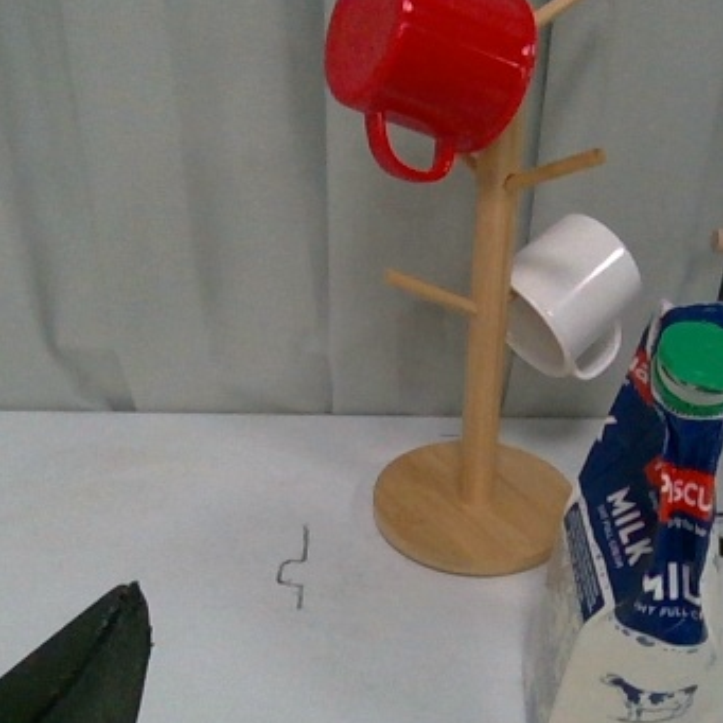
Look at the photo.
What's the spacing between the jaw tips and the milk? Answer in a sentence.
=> The milk is located 21.0 centimeters from the end effector's fingertips.
